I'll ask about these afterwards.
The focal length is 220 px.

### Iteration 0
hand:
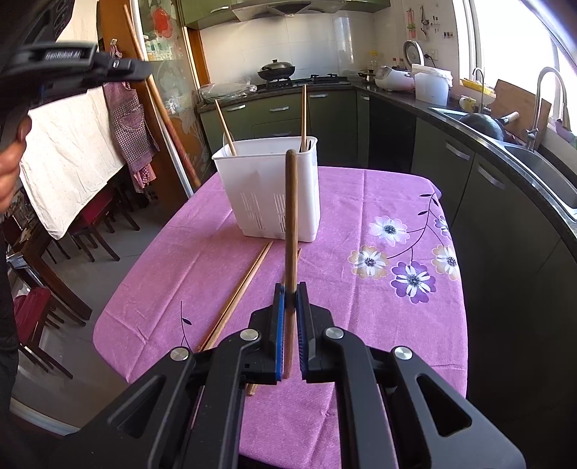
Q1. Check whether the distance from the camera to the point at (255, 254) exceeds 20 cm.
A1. yes

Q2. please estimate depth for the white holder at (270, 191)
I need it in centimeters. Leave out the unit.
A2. 30.6

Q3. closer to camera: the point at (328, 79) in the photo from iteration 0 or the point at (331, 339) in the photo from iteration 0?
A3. point at (331, 339) in the photo from iteration 0


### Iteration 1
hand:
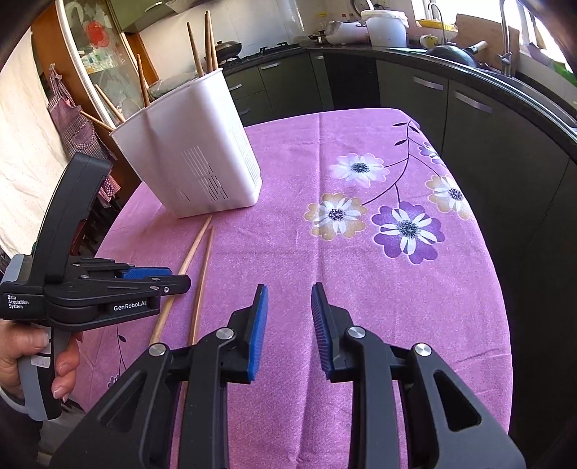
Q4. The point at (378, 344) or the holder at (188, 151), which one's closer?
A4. point at (378, 344)


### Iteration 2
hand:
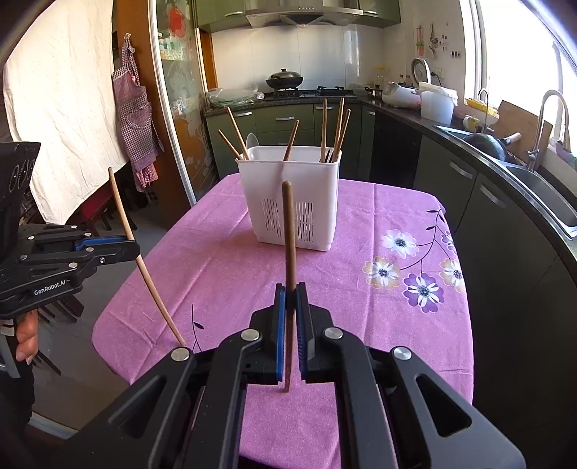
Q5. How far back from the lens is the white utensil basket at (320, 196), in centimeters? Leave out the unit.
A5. 29.4


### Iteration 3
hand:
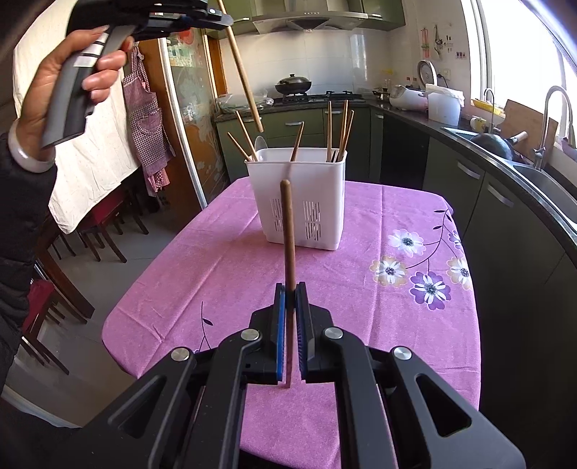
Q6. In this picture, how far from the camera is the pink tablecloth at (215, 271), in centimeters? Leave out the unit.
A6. 36.7

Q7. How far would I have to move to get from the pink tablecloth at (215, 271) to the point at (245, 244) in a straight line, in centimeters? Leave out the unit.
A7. 7.7


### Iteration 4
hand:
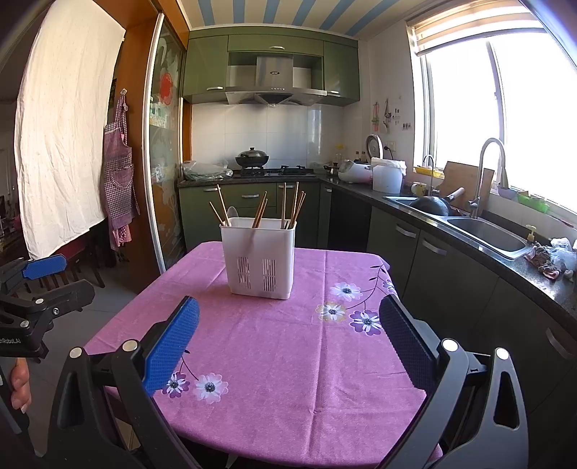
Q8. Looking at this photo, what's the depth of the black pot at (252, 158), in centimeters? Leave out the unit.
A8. 192.7

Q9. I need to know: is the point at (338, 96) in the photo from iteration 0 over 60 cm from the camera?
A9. yes

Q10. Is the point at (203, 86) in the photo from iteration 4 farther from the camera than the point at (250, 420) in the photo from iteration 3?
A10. yes

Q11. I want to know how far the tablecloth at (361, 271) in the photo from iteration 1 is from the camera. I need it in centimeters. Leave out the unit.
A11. 17.6

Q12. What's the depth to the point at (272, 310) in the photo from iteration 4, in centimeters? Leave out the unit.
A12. 42.4

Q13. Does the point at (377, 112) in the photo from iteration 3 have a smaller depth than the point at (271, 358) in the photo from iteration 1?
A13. no

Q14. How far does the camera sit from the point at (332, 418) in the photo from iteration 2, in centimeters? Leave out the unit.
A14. 17.7

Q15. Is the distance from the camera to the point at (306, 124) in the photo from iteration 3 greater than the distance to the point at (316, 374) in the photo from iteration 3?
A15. yes

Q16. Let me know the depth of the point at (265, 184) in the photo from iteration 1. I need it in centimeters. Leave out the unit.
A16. 28.6

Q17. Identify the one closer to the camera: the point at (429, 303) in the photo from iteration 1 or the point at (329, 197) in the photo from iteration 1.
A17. point at (429, 303) in the photo from iteration 1

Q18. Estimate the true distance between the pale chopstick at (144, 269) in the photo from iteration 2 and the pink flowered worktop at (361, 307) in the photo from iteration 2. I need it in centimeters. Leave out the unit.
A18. 26.6

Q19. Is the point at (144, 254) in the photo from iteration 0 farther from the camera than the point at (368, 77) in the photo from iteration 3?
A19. no

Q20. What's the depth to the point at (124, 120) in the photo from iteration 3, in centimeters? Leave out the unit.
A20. 93.1

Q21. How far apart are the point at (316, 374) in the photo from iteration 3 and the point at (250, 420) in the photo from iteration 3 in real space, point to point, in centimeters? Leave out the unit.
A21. 19.9

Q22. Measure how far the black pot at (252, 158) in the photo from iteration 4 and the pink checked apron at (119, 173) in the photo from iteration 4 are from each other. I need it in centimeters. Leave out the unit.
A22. 118.4

